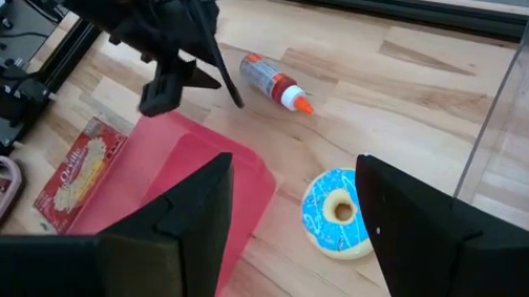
Q: width of the food-colour bottle @ <261, 75> in cm? Round it.
A: 3
Q: Find the depth of the food-colour bottle @ <261, 75>. Use cm. Round it.
A: 42
Q: I'd like to know the distance between the pink tray @ <171, 145> and the food-colour bottle @ <261, 75>. Use cm. Round it.
A: 16
Q: Compute the depth of the blue donut in camera coordinates. Use cm. Round it.
A: 30
Q: Depth of the pink tray @ <171, 145> from the viewer in cm? Round it.
A: 47
